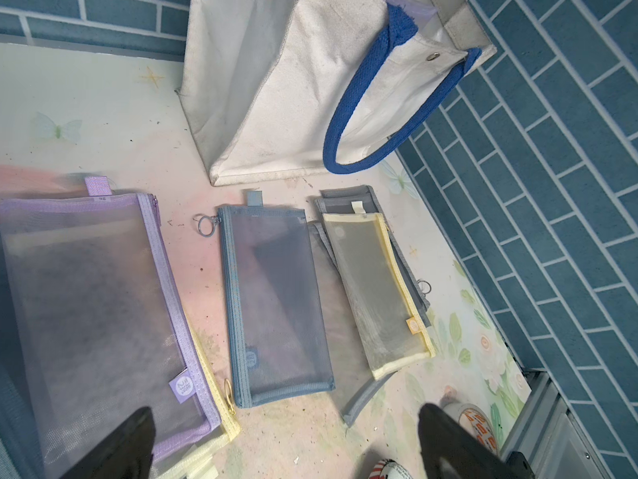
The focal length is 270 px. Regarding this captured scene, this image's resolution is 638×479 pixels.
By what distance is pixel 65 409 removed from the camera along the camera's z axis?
0.567 ft

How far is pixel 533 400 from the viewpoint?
1.797 feet

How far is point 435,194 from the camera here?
68.8 cm

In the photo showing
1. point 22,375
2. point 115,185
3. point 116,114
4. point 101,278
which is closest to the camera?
point 22,375

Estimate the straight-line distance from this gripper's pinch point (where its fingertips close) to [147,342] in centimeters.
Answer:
20.3

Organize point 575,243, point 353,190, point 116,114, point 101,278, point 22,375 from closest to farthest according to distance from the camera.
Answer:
1. point 22,375
2. point 101,278
3. point 116,114
4. point 353,190
5. point 575,243

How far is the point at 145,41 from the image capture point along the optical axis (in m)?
0.386

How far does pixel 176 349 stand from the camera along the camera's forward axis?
235 millimetres

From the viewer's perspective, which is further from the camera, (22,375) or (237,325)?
(237,325)

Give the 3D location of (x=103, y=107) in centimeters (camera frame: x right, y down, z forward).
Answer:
(-26.3, -15.0, 30.7)

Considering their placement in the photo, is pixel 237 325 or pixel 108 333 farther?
pixel 237 325

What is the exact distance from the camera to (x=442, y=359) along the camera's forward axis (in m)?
0.450

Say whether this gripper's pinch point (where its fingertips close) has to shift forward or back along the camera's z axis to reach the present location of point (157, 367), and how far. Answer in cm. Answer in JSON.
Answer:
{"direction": "forward", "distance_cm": 12.8}

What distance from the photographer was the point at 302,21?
226 millimetres

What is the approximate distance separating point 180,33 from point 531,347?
864 mm

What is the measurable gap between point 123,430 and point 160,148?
33.5cm

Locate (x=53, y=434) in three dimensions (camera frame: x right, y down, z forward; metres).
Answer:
(-0.191, 0.132, 0.163)

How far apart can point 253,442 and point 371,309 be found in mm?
209

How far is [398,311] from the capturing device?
15.84 inches

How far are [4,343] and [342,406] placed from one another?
32.8 cm

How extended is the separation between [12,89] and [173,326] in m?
0.300

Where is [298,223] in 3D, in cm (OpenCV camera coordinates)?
(-3.1, -2.0, 38.2)

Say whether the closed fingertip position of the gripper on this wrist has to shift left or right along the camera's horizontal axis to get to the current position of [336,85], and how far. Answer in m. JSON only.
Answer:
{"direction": "right", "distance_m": 0.027}

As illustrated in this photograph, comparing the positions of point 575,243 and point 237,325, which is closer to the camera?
point 237,325

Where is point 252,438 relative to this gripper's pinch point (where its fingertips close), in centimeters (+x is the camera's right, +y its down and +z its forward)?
(-5.6, 13.2, 16.3)

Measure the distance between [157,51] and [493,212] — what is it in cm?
68.1

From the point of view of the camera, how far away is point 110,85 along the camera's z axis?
12.72 inches
